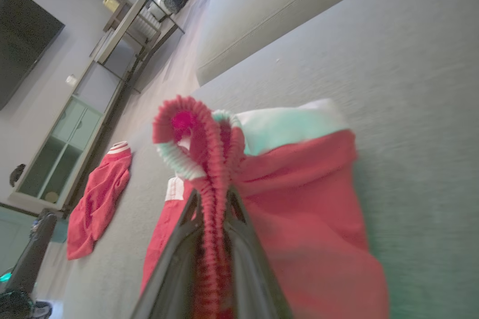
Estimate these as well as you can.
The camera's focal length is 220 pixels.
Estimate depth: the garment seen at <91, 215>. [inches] 16.9 in.
